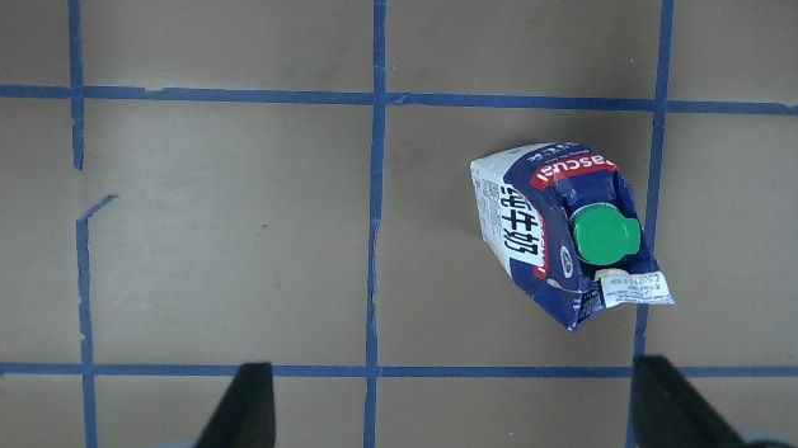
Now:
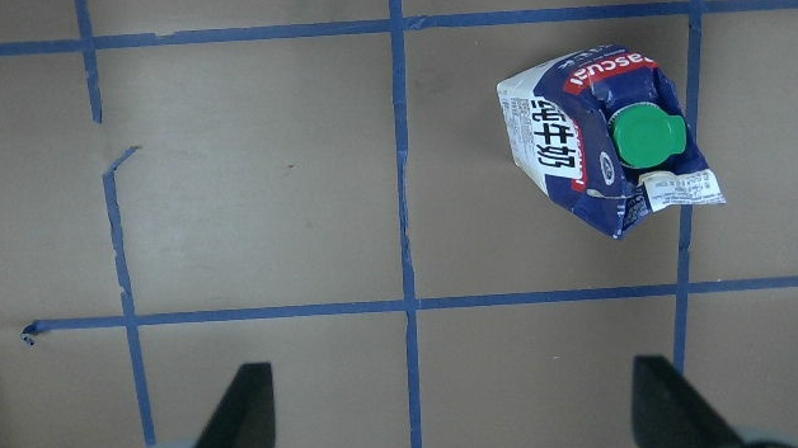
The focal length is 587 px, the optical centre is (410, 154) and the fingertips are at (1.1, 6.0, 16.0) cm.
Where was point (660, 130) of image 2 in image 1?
[616, 231]
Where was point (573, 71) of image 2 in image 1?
[540, 166]
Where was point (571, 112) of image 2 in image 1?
[536, 203]
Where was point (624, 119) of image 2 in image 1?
[584, 218]
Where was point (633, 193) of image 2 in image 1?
[589, 288]
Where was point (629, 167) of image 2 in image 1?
[586, 263]
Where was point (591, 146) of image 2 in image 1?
[553, 238]
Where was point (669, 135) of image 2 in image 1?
[624, 236]
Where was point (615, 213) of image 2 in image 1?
[571, 306]
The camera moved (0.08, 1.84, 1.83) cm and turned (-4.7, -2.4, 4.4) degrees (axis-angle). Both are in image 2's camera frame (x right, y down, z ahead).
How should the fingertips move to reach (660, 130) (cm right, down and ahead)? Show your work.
Match in image 1: (616, 231)
Lens distortion: small
Without the rotation = (616, 231) rotated by (4.7, 2.4, -4.4) degrees = (646, 166)
Parallax in y = 166 - 130 = 36 px
Pixels from centre = 166 - 154 = 12 px
Depth = (focal length * move down - pixels from centre * move ahead) / parallax = (587 * 1.84 - 12 * 1.83) / 36 = (1080.08 - 21.96) / 36 = 1058.12 / 36 = 29.4 cm
Right of the camera = (x - centre x) * depth / focal length = (660 - 410) * 29.4 / 587 = 12.5 cm
Down from the camera = (y - centre y) * depth / focal length = (130 - 154) * 29.4 / 587 = -1.2 cm
From the fingertips = (right, down, depth) - fingertips = (12.5, -1.2, 29.4) - (1.1, 6.0, 16.0) = (11.4, -7.2, 13.4) cm
Between the fingers? no
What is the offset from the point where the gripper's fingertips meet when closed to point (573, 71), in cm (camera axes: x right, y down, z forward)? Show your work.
Match in image 1: (540, 166)
Lens distortion: small
Without the rotation = (540, 166) rotated by (4.7, 2.4, -4.4) degrees = (565, 107)
Parallax in y = 107 - 71 = 36 px
Pixels from centre = 107 - 154 = -47 px
Depth = (focal length * move down - pixels from centre * move ahead) / parallax = (587 * 1.84 - (-47) * 1.83) / 36 = (1080.08 - (-86.01)) / 36 = 1166.09 / 36 = 32.4 cm
Right of the camera = (x - centre x) * depth / focal length = (573 - 410) * 32.4 / 587 = 9.0 cm
Down from the camera = (y - centre y) * depth / focal length = (71 - 154) * 32.4 / 587 = -4.6 cm
From the fingertips = (right, down, depth) - fingertips = (9.0, -4.6, 32.4) - (1.1, 6.0, 16.0) = (7.9, -10.6, 16.4) cm
Between the fingers? no
